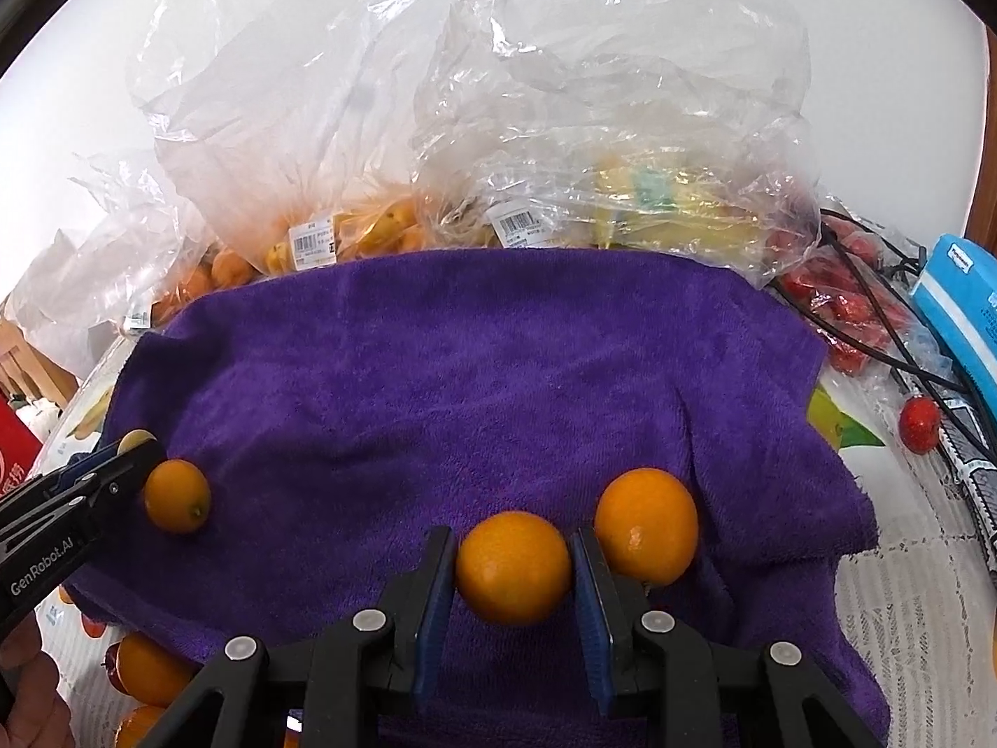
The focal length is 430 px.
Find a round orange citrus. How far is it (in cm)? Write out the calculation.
Position in the image: (513, 565)
Edges: (456, 568), (571, 568)
Apparent size = 571 - 456 = 115 px
Real size ≈ 2.8 cm
Distance from the camera = focal length × real size / apparent size = 430 × 2.8 / 115 = 10.5 cm
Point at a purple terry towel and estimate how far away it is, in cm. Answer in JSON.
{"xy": [477, 389], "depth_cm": 19.1}
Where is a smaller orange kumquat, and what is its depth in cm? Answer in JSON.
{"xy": [176, 495], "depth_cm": 14.0}
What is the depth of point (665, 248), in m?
0.195
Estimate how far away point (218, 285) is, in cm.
30.4
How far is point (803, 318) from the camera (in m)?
0.177
